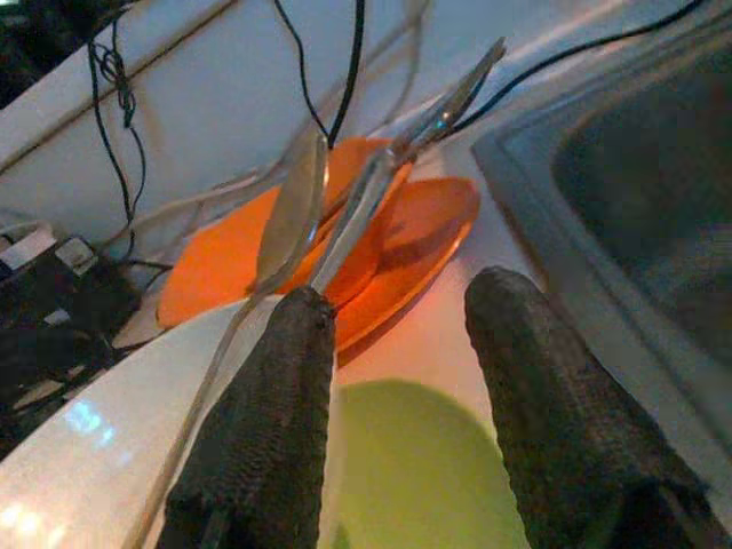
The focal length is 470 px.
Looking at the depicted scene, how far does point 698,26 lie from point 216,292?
0.409m

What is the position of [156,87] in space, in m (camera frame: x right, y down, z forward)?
(-0.200, -0.180, 0.429)

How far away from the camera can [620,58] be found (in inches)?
14.49

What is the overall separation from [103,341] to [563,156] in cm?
38.3

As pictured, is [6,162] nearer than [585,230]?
No

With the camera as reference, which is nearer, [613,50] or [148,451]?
[148,451]

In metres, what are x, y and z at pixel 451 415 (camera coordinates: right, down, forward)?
(0.030, 0.050, 0.167)

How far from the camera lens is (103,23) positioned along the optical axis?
0.390 metres

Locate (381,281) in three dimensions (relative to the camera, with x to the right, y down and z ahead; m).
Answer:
(0.008, 0.002, 0.288)

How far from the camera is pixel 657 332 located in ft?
0.544

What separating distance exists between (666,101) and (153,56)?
1.396ft

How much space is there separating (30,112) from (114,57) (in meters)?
0.131

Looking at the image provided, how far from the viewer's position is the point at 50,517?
0.175 metres

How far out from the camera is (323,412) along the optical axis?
0.251 ft

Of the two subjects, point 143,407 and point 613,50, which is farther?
point 613,50

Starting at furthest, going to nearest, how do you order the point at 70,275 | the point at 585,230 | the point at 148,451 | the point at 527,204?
the point at 70,275 → the point at 527,204 → the point at 585,230 → the point at 148,451

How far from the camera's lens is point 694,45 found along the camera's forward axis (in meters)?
0.328

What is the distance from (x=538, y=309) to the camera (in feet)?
0.262

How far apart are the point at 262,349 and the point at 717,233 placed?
0.416 metres

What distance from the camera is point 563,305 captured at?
0.198m

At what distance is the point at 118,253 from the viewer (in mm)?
527

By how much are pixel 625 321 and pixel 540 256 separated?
0.065m

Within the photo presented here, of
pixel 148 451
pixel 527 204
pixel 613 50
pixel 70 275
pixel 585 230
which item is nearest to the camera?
pixel 148 451
